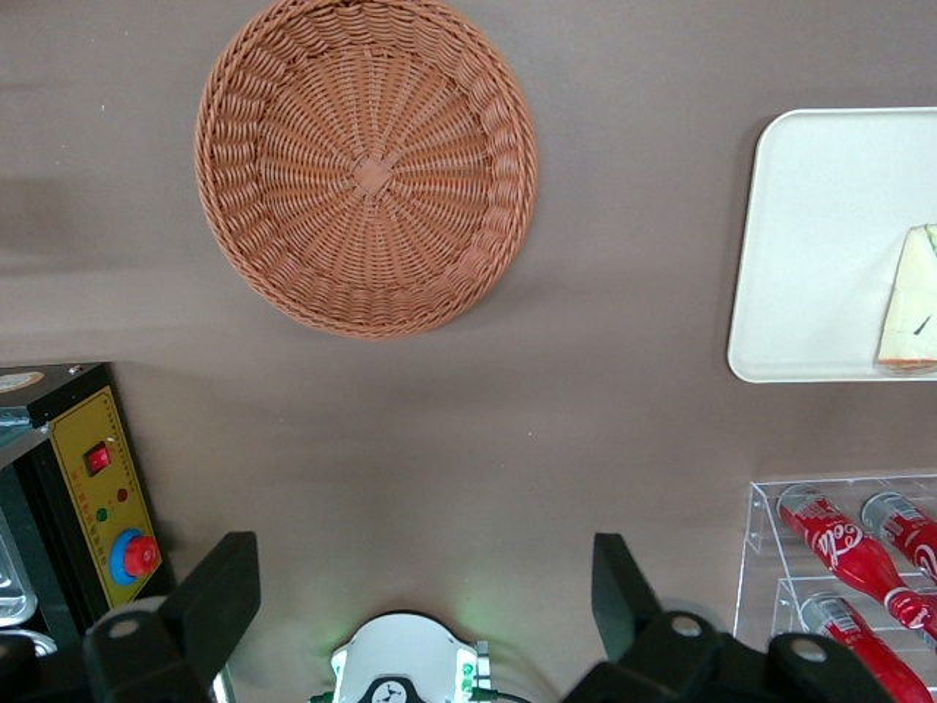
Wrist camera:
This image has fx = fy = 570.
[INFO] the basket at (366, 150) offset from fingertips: left by 8.3cm, then up by 18.2cm, then forward by 39.4cm
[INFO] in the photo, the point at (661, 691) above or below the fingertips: below
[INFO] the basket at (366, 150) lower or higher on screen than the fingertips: higher
